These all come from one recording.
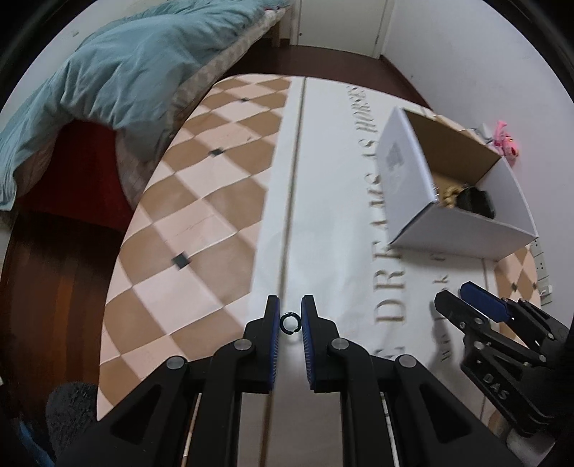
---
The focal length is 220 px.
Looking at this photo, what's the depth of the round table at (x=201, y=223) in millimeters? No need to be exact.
178
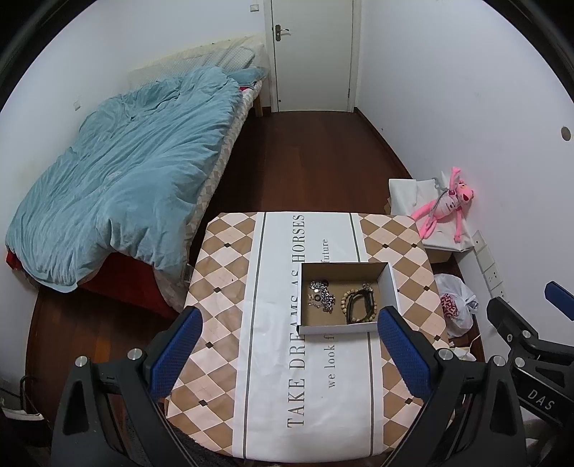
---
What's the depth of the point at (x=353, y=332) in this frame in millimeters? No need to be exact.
390
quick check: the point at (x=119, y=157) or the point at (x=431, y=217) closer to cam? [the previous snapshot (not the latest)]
point at (x=431, y=217)
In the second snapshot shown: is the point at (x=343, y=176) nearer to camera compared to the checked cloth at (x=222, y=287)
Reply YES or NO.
NO.
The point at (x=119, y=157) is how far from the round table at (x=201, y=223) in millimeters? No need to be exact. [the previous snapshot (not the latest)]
243
